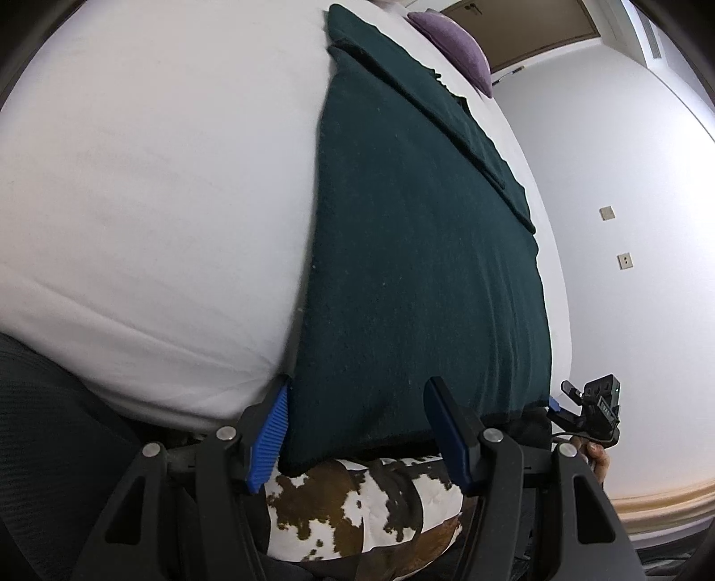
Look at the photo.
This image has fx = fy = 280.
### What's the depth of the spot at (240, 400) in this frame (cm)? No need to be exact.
I'd estimate 9 centimeters.

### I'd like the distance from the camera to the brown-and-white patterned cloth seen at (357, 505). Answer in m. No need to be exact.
Close to 0.17 meters.

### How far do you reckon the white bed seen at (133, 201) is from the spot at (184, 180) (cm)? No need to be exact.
~2 centimeters

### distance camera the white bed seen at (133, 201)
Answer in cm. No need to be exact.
That's 7 centimeters.

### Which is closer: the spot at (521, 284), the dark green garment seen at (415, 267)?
Pretty sure it's the dark green garment seen at (415, 267).

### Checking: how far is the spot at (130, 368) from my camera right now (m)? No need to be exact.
Roughly 0.07 meters.

